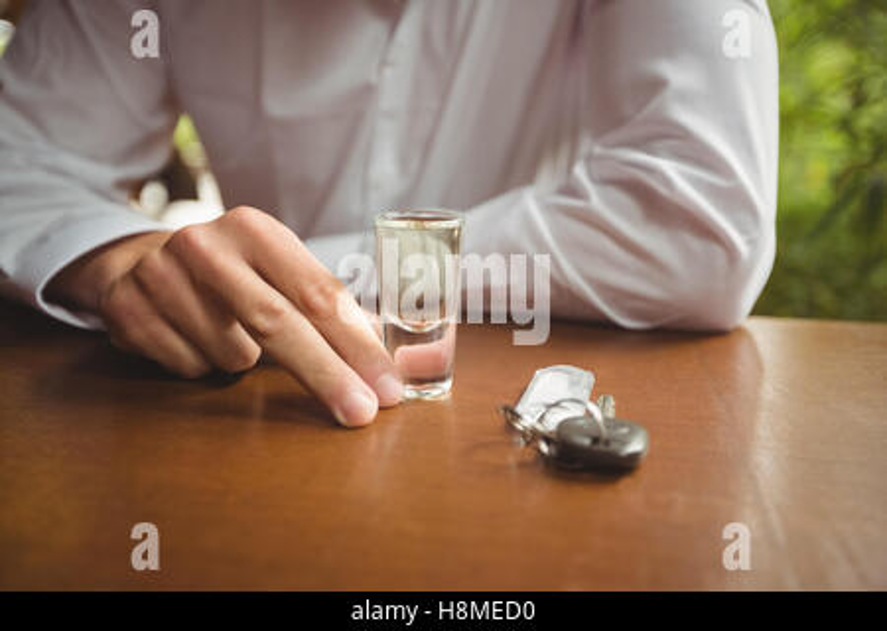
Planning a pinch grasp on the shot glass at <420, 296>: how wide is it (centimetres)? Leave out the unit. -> 4.0
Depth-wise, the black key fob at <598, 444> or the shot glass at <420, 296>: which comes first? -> black key fob
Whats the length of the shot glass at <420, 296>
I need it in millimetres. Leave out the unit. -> 95
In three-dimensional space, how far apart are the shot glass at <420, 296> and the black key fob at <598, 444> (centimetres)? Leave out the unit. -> 12.5
